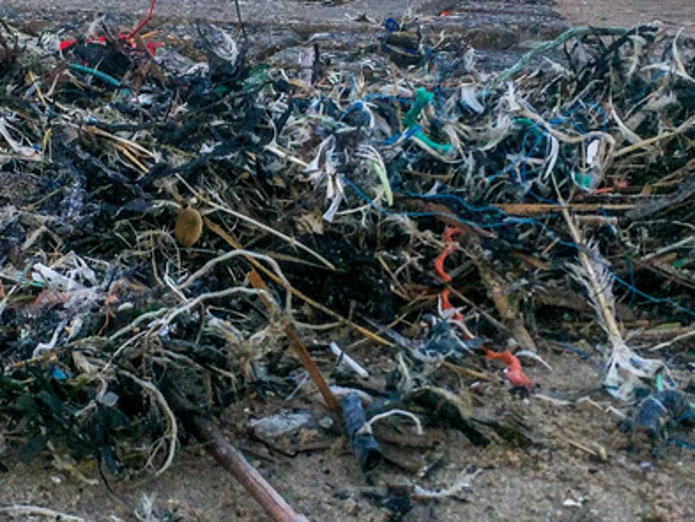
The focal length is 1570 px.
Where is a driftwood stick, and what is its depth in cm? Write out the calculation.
Location: (297, 345)
Opposite edges: (252, 269), (340, 413)
Span in the image = √((340 - 252)² + (413 - 269)²) = 169 px
Real span ≈ 19.6 cm
Depth = focal length · real span / span in the image = 1570 · 19.6 / 169 = 182.1 cm
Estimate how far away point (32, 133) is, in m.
2.324
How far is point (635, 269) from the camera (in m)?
2.110
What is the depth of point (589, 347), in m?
2.009
